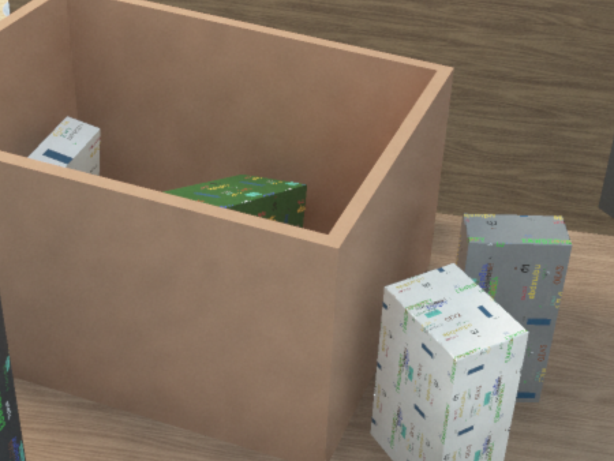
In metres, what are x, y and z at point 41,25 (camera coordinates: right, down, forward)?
(-0.250, -0.194, 1.049)

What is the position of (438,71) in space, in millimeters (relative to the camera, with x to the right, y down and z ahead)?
(117, -142, 963)

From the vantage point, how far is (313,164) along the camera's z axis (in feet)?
3.52

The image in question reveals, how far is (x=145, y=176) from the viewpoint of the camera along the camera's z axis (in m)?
1.16

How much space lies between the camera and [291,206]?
3.361 feet

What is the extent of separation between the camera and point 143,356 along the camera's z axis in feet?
2.87

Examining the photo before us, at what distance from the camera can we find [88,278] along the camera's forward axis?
2.787 ft

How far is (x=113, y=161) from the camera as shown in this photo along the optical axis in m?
1.17

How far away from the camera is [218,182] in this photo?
1014 millimetres

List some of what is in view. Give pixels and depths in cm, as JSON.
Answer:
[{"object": "box", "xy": [446, 375], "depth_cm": 76.6}]

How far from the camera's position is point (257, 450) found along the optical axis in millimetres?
885
